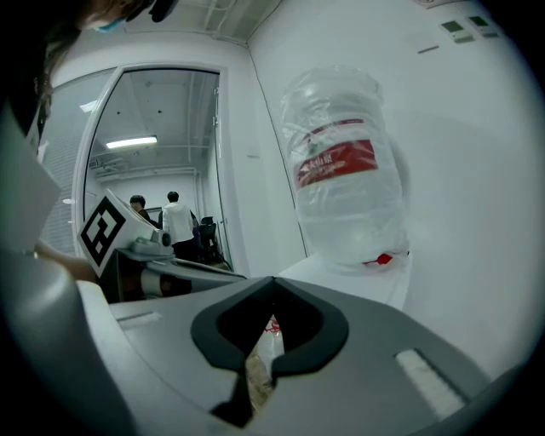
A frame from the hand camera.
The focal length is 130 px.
<question>Depth reading at pixel (179, 273), in centimetres? Tell me briefly.</question>
<answer>About 8.8 centimeters from the camera.</answer>
<question>I want to know how far pixel (387, 271) is from the camera. I need it in centimetres. Tell me briefly.</question>
<answer>I'd estimate 19.7 centimeters.</answer>
<question>How far from pixel (185, 140) is pixel (179, 273), in centimetres? Tell me briefly.</question>
<answer>Close to 385.5 centimeters.</answer>
<question>Less than 20 centimeters between the lens and pixel (195, 285)?</question>
<answer>Yes</answer>
<question>Could you check which is nearer to the camera, pixel (185, 140) or pixel (222, 105)? Tell me briefly.</question>
<answer>Pretty sure it's pixel (222, 105).</answer>
<question>quick q: pixel (278, 186) under 39 centimeters from the cam?</question>
<answer>No</answer>
<question>the depth at pixel (382, 293), in centimetres? Tell me briefly.</question>
<answer>The depth is 15.7 centimeters.</answer>
<question>Any idea how far pixel (382, 293) is from pixel (387, 271), in centimetres? Tell me briefly.</question>
<answer>Around 6.3 centimeters.</answer>
